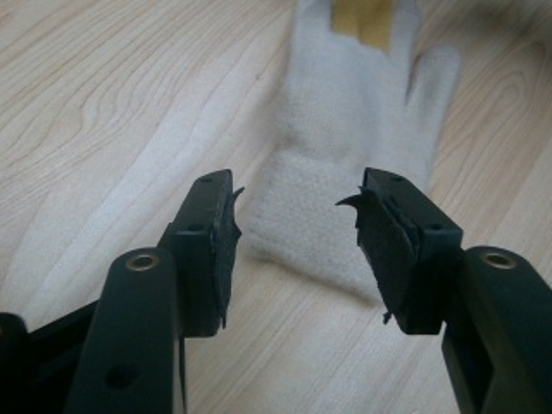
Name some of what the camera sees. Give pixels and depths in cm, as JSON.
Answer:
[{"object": "wooden table", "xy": [62, 104], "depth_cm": 18.5}, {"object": "cream glove", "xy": [356, 130], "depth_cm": 20.4}]

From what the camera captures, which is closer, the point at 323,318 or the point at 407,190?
the point at 407,190

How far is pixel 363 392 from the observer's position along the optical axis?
160mm

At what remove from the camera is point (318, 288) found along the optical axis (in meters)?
0.173

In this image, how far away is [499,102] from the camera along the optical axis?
0.233 meters

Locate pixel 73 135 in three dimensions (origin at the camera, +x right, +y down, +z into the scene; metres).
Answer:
(-0.098, -0.035, 0.180)

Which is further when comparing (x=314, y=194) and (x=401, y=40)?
(x=401, y=40)

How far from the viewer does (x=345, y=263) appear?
0.179 metres

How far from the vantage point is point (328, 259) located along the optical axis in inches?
7.03

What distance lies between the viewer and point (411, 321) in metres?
0.084

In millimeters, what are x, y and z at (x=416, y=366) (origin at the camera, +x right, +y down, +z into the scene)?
(63, 72, 168)

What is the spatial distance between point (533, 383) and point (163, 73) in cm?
20.3

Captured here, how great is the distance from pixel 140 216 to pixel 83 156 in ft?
0.137

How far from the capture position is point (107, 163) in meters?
0.178

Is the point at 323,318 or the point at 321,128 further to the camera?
the point at 321,128

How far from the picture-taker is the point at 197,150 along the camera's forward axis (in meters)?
0.188

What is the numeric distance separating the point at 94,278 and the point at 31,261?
0.088ft
